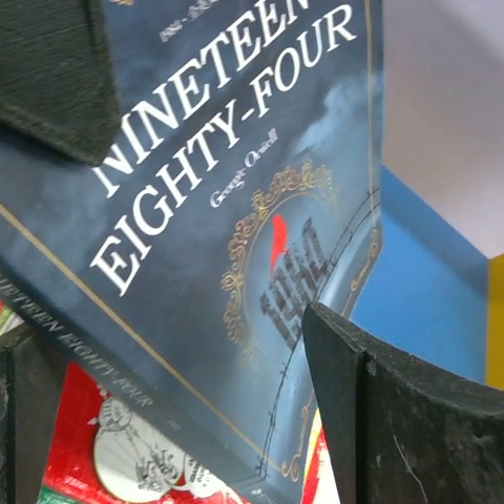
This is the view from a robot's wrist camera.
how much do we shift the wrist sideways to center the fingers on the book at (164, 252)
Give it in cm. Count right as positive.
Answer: -0.4
